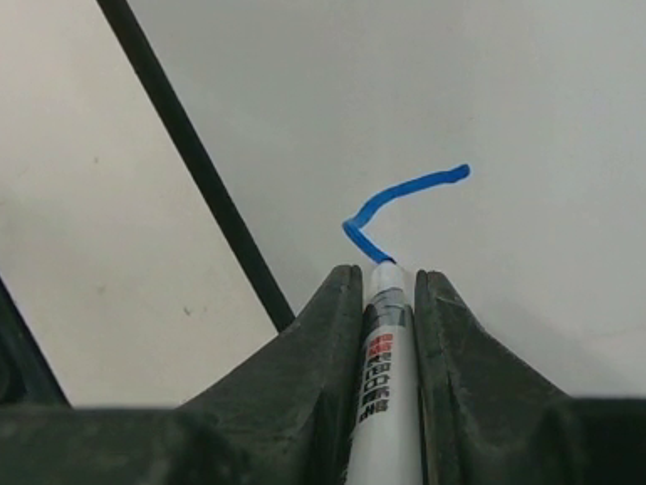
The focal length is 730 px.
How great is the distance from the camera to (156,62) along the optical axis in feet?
0.533

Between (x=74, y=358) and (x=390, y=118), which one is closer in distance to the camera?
(x=390, y=118)

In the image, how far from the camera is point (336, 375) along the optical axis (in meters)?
0.092

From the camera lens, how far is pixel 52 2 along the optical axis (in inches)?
17.57

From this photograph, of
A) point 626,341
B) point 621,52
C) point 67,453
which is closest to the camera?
point 67,453

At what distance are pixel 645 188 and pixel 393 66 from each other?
0.232 feet

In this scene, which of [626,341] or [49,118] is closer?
[626,341]

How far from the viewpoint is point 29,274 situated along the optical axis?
0.371m

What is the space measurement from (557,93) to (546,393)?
3.93 inches

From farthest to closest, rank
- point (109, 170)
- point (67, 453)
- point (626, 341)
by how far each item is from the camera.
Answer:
point (109, 170) > point (626, 341) > point (67, 453)

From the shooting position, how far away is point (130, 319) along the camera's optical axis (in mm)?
343

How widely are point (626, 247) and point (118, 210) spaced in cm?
25.9

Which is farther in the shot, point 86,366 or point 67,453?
point 86,366

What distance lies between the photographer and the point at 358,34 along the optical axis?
15.9 cm

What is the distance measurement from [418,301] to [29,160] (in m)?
0.329

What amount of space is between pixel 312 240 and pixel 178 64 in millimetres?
52

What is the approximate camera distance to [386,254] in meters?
0.183

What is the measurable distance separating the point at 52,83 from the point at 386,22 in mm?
311

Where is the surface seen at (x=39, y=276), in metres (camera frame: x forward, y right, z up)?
(0.368, -0.135, -0.015)

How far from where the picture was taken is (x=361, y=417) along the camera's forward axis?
9.3 cm

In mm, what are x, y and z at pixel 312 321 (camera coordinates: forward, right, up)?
(113, -1, -12)

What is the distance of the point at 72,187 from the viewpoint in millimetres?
383

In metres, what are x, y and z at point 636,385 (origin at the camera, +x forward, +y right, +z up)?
(0.199, 0.089, -0.040)
